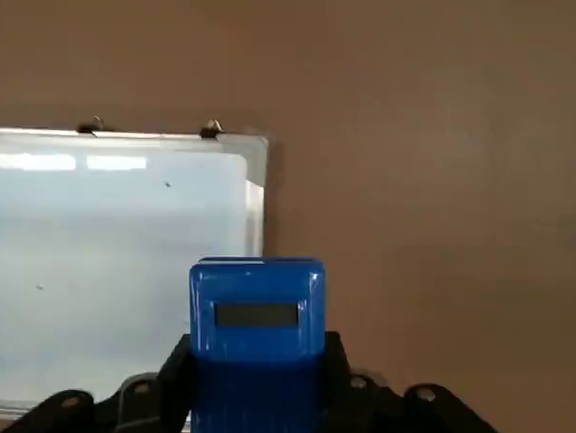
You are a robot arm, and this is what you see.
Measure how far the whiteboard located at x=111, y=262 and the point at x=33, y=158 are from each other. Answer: My estimate is 125 mm.
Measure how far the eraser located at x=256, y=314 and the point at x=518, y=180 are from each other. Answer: My estimate is 316 mm.
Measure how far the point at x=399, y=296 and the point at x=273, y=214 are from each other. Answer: My estimate is 145 mm.
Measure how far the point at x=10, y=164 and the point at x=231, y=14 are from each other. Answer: My estimate is 258 mm.
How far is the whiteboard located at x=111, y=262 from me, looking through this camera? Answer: The whiteboard located at x=111, y=262 sits about 359 mm away.
